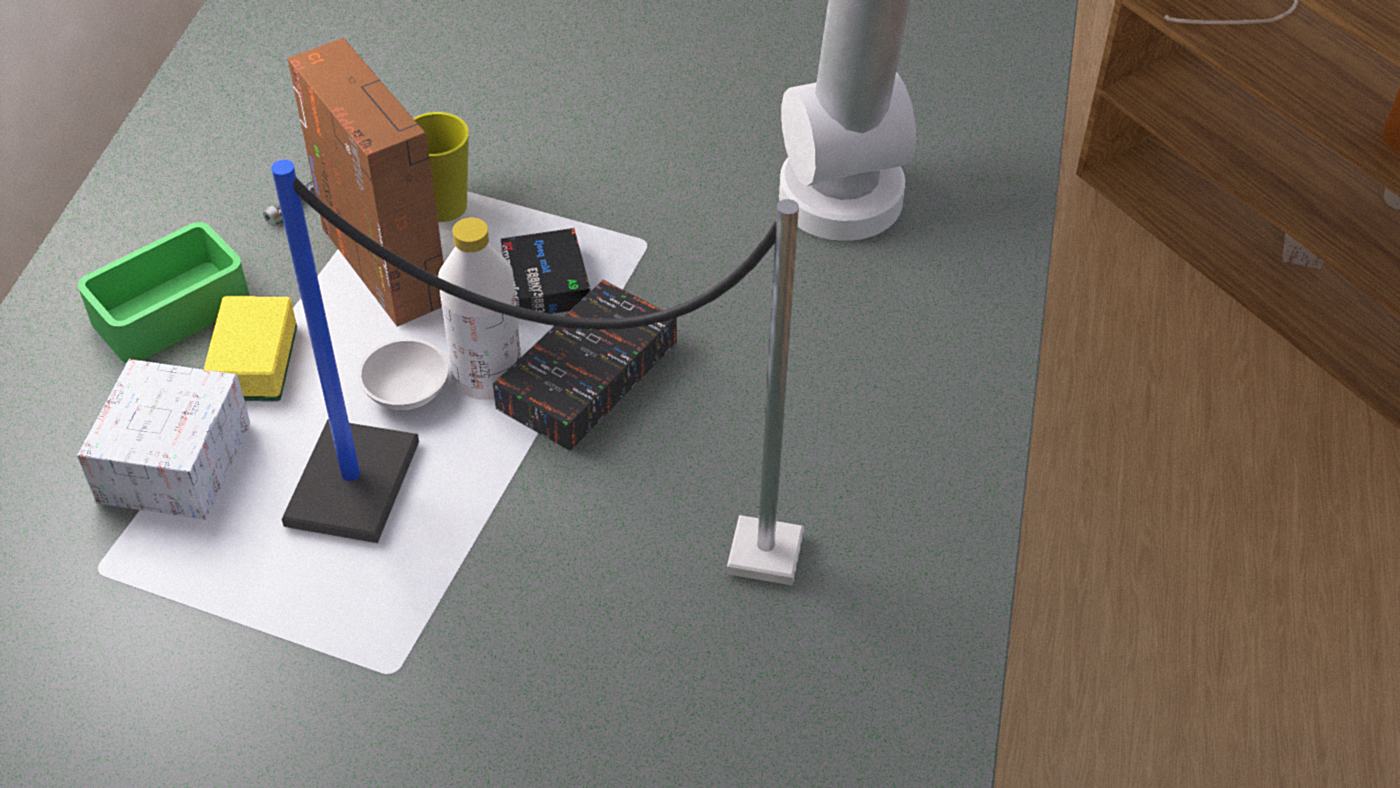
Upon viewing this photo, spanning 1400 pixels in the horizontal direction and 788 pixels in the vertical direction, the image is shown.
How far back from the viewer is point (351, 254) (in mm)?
1686

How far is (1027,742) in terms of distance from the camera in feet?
7.608

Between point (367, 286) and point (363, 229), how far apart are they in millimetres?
91

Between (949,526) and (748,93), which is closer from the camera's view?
(949,526)

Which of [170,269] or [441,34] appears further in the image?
[441,34]

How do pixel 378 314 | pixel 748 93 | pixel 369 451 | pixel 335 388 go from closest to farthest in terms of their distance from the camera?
1. pixel 335 388
2. pixel 369 451
3. pixel 378 314
4. pixel 748 93

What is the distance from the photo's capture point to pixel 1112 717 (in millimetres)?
2346

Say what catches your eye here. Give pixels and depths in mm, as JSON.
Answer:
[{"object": "cup", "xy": [447, 162], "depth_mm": 1687}, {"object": "sponge", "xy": [254, 344], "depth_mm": 1583}]

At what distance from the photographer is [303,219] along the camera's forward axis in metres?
1.286

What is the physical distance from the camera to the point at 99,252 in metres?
1.719

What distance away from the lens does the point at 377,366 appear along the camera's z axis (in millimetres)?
1600

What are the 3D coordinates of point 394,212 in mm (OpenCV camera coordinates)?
(-275, -163, 1555)

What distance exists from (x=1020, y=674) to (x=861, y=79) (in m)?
1.079

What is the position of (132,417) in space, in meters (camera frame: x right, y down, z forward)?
(-0.488, 0.020, 1.488)

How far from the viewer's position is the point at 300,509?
1488 mm

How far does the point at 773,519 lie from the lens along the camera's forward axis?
143.2 centimetres

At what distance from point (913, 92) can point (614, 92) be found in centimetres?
32.9

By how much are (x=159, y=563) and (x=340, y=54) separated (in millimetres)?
488
